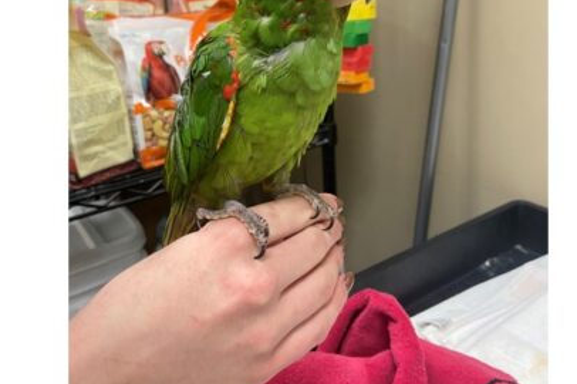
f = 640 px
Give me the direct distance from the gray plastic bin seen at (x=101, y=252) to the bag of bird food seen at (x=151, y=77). Measured in 3D, the distance from the gray plastic bin seen at (x=101, y=252) to the bag of bird food seen at (x=151, y=77) is 34.0 centimetres.
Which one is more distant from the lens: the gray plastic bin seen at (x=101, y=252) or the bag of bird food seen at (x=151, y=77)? Looking at the gray plastic bin seen at (x=101, y=252) and the bag of bird food seen at (x=151, y=77), the one further back is the gray plastic bin.
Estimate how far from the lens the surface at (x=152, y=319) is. Along the camera's viewing axis, the surface at (x=152, y=319) is 43.4 centimetres out.
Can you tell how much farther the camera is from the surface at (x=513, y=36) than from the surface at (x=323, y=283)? The difference in camera distance, the surface at (x=513, y=36) minus the surface at (x=323, y=283), is 33.8 centimetres.
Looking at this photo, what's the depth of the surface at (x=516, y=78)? The depth of the surface at (x=516, y=78) is 86.2 centimetres.
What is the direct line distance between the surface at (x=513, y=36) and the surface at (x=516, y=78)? The 3D distance between the surface at (x=513, y=36) and the surface at (x=516, y=78) comes to 5.7 centimetres.
